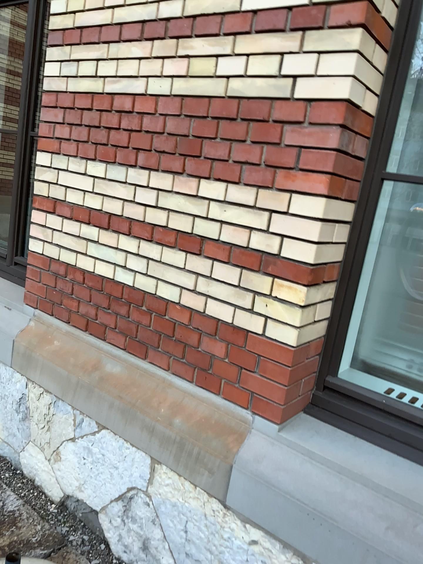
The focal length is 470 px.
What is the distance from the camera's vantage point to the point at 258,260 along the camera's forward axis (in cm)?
160

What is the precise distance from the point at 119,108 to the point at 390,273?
142 centimetres

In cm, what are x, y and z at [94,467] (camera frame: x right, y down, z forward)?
(-51, 84, 206)

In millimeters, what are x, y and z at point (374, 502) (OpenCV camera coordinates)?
(479, 662, 1365)

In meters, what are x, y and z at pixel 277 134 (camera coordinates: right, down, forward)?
(0.22, -0.46, 1.52)

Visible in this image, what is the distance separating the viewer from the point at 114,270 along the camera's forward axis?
2.06 metres

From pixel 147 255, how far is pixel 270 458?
0.91m

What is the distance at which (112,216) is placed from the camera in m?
2.04

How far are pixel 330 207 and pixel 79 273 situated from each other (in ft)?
4.08

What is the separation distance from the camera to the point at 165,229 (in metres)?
1.86

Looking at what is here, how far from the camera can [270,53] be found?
4.99ft

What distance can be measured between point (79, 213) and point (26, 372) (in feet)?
2.79

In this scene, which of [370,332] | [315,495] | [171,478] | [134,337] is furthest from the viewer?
[370,332]

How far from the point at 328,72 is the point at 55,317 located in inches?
66.3

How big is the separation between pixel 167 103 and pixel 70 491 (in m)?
1.79

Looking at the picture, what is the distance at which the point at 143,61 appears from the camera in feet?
6.16

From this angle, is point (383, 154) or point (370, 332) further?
point (370, 332)

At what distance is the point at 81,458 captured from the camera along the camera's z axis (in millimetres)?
2123

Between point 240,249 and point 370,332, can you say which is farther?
point 370,332

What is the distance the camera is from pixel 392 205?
2.13 m

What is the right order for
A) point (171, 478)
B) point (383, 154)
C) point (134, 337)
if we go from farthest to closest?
1. point (134, 337)
2. point (171, 478)
3. point (383, 154)

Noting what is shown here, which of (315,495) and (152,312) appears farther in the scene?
(152,312)

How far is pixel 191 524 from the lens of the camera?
68.4 inches
